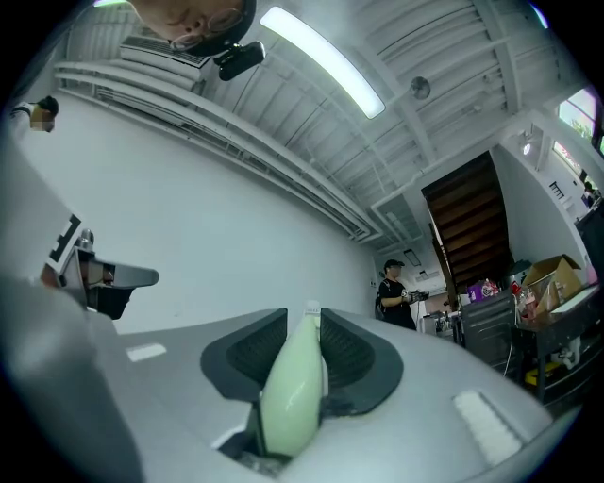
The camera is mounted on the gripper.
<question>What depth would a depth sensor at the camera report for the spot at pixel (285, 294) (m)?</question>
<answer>1.22 metres.</answer>
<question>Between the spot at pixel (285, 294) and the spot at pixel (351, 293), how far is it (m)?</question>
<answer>1.07 metres.</answer>
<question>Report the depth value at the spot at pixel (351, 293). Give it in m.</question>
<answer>1.85 metres.</answer>
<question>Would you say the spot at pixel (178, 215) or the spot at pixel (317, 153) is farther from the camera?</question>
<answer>The spot at pixel (317, 153).</answer>
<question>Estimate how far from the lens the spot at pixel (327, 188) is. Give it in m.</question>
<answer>1.69 metres.</answer>
